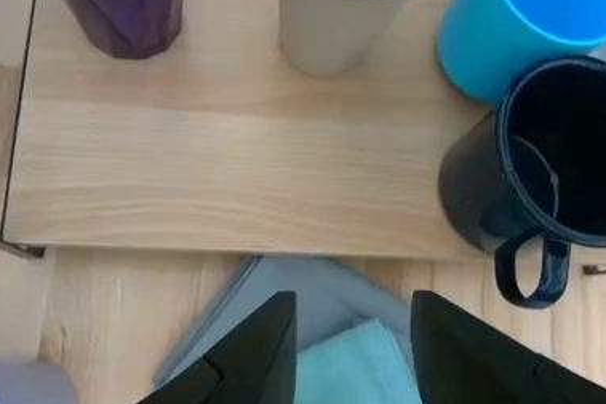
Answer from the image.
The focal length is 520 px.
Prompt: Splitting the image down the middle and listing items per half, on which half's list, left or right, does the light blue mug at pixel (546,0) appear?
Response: Right.

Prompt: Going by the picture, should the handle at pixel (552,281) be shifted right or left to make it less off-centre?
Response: Left.

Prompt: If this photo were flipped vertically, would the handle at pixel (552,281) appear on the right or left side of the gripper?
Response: Right.

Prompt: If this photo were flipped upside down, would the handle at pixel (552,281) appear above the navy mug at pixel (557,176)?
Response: Yes.

